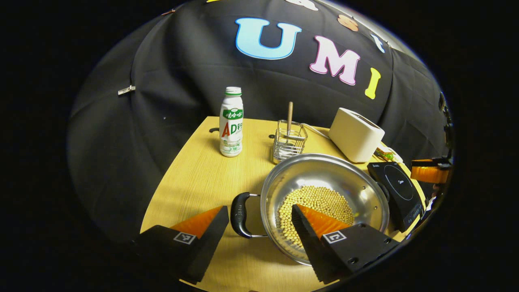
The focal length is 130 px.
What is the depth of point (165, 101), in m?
0.475
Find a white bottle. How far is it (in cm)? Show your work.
Position in the image: (231, 121)
Edges: (219, 121), (242, 122)
Span in pixels = sqrt((242 - 219)**2 + (122 - 121)**2) = 23 px
Physical span ~ 5.4 cm
Distance from the camera = focal length * physical span / span in pixels = 130 * 5.4 / 23 = 30.5 cm
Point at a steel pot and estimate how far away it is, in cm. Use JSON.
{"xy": [324, 170], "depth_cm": 28.7}
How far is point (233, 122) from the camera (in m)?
0.283
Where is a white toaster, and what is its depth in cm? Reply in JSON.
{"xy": [354, 134], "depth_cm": 37.8}
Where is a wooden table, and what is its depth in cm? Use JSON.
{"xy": [202, 178], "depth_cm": 26.0}
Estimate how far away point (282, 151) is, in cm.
32.9
